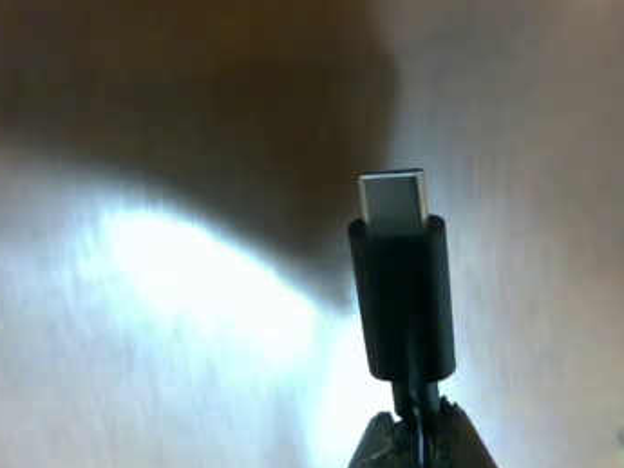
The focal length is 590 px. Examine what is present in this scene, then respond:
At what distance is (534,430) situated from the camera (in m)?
0.155

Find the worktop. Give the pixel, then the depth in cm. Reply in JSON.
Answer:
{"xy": [104, 288], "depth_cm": 9.1}

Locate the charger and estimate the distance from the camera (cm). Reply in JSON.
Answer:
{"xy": [404, 293], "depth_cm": 7.8}

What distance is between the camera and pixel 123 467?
12.1cm

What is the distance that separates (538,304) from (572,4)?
63mm

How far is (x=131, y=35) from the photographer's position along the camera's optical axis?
6.9 cm

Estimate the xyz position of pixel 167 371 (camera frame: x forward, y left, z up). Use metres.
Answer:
(0.106, 0.024, -0.024)

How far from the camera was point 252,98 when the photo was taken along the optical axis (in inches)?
3.01

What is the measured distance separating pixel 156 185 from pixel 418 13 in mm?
41

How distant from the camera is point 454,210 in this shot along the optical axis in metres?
0.096

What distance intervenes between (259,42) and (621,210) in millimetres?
74

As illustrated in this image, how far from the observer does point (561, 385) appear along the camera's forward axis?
0.142m

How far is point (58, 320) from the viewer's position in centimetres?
9.3

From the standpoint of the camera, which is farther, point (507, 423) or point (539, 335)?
point (507, 423)

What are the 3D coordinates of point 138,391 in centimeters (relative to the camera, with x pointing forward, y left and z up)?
(10.8, 3.0, -2.8)

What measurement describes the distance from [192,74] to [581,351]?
110 mm

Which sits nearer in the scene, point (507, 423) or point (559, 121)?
point (559, 121)

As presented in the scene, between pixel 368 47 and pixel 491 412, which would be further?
pixel 491 412

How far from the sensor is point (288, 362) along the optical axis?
11.2 cm
